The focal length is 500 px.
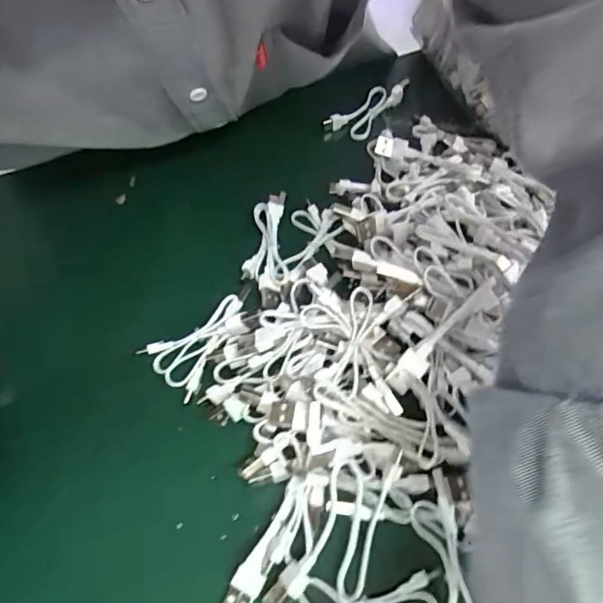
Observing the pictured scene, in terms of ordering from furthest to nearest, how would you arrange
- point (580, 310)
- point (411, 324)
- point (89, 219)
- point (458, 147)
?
point (89, 219) > point (458, 147) > point (411, 324) > point (580, 310)

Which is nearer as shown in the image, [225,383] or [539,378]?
[539,378]

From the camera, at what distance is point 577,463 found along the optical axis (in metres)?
0.125

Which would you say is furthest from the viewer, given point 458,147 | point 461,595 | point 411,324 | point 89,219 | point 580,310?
point 89,219

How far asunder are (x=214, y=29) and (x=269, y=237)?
0.125m

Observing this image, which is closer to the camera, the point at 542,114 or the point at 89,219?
the point at 542,114

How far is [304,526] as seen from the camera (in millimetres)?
237

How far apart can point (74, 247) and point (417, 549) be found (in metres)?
0.320

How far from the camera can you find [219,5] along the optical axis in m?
0.258

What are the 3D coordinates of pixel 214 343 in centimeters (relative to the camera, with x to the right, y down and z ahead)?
(-5.2, 2.5, 29.9)

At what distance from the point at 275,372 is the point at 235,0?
7.78 inches

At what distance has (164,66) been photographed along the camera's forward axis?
277 mm

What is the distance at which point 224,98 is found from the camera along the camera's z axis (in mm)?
322

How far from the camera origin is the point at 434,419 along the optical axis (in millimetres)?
249

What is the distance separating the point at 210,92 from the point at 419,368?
207 mm

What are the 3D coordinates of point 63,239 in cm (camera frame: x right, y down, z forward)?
(-18.3, -4.8, 38.5)

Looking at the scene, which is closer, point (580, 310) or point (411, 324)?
point (580, 310)

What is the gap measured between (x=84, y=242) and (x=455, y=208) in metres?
0.279

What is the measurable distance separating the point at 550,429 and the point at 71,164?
385 millimetres

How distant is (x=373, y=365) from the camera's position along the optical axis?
27.2 cm

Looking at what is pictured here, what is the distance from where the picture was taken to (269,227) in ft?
1.102

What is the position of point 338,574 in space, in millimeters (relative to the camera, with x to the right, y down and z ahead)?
(17, 129, 234)

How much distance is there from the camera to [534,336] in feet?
0.517
